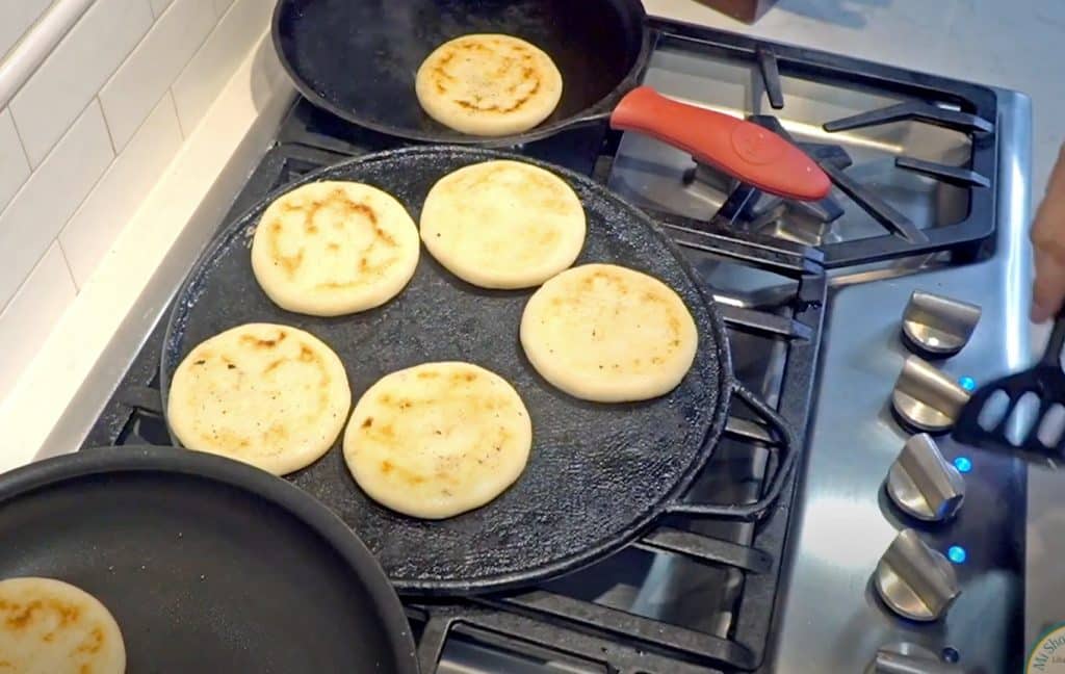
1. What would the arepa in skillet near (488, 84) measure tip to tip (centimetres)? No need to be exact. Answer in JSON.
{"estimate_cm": 10}
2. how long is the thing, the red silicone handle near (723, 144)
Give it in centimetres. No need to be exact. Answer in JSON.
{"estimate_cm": 14}
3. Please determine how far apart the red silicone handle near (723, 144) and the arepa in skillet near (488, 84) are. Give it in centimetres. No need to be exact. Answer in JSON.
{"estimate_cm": 17}
